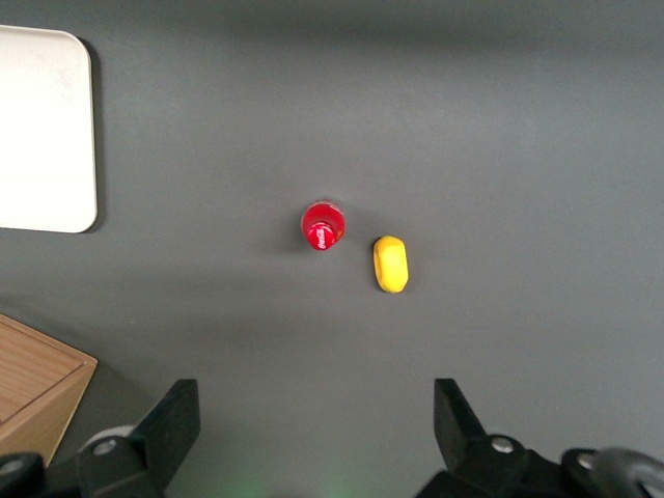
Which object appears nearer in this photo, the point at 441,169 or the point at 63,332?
the point at 441,169

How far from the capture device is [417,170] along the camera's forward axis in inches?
22.28

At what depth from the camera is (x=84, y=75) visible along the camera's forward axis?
53.2cm

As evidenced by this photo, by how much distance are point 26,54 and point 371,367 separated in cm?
65.1

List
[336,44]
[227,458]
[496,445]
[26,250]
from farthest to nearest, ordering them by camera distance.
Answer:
[227,458] → [26,250] → [336,44] → [496,445]

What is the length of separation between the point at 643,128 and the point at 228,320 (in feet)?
2.167

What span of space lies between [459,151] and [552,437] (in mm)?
493

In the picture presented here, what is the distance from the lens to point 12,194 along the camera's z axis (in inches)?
22.10

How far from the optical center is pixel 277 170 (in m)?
0.563

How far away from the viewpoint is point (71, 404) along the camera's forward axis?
58.5cm

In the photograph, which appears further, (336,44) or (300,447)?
(300,447)

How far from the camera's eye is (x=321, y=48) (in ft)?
1.746

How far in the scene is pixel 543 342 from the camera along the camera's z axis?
2.037ft

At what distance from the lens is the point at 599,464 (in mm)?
91

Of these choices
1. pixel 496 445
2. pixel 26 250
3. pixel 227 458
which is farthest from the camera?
pixel 227 458

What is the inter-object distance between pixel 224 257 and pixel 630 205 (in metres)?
0.600

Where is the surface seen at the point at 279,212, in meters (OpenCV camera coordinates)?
(-0.082, -0.053, 0.574)

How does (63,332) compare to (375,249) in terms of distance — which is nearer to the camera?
(375,249)

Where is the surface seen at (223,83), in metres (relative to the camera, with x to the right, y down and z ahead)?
(-0.154, -0.225, 0.539)

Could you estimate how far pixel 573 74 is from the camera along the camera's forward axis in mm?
544

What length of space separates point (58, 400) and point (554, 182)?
74.9 centimetres

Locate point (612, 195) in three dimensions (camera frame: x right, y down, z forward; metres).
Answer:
(0.402, -0.079, 0.578)

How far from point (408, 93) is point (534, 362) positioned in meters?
0.455
